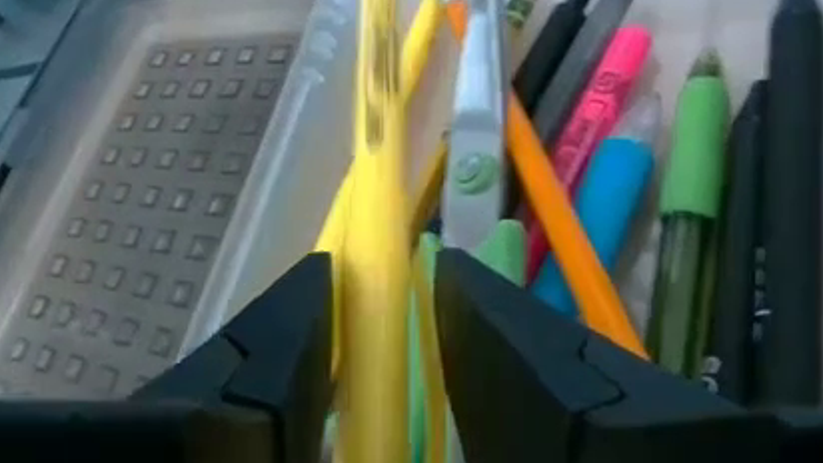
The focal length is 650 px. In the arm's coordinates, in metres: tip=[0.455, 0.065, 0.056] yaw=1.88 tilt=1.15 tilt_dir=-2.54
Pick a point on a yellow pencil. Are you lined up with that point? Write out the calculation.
Yellow pencil: pixel (374, 226)
Going straight down, the gripper lands at: (388, 282)
Offset right in the image ≈ 0.001 m
Offset up in the image ≈ 0.008 m
Image right, in the arm's axes = (cos(yaw), sin(yaw)) = (cos(1.88), sin(1.88)) = (-0.304, 0.953)
Image up, in the arm's axes = (-sin(yaw), cos(yaw)) = (-0.953, -0.304)
Move = offset right × image right + offset up × image up = 0.001 × (-0.304, 0.953) + 0.008 × (-0.953, -0.304) = (-0.008, -0.001) m
Goal = tip + move = (0.455, 0.065) + (-0.008, -0.001) = (0.447, 0.064) m
Length of the move = √((-0.008)² + (-0.001)²) = 0.008 m
Lined up (within 0.02 m)? 0.008 < 0.02, so yes
